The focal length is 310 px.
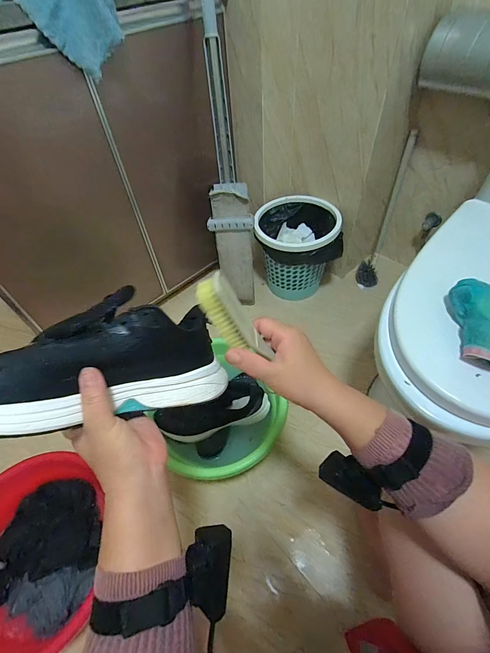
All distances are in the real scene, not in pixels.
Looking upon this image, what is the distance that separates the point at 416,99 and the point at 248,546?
3.902ft

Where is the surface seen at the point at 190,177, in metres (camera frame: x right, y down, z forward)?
(-0.176, -0.478, 1.004)

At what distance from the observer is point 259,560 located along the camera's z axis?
27.04 inches

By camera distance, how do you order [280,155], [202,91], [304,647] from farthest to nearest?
1. [280,155]
2. [202,91]
3. [304,647]

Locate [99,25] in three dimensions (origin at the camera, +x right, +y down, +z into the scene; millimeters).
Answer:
(-267, -553, 574)

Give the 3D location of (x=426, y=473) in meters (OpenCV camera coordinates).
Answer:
(0.170, 0.138, 0.293)

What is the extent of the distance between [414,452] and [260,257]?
2.968 feet

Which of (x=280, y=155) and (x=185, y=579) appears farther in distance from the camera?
(x=280, y=155)

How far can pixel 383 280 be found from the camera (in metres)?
1.079

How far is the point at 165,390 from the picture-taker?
35.0 cm

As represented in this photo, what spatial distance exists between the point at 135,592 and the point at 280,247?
84.2cm

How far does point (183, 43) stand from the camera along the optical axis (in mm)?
774

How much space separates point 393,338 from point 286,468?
0.445 m

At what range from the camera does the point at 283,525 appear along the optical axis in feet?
2.363

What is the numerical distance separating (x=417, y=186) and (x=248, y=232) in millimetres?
537

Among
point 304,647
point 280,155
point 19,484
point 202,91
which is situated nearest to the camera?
point 304,647

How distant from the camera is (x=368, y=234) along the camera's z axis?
1051 mm

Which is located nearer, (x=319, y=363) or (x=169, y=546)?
(x=169, y=546)

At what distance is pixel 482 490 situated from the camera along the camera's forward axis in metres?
0.284

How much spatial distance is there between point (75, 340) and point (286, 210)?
89.8 cm

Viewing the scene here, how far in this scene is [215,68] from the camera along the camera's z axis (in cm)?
74.5

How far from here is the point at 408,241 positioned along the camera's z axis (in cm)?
109.2

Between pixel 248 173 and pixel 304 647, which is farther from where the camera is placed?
pixel 248 173
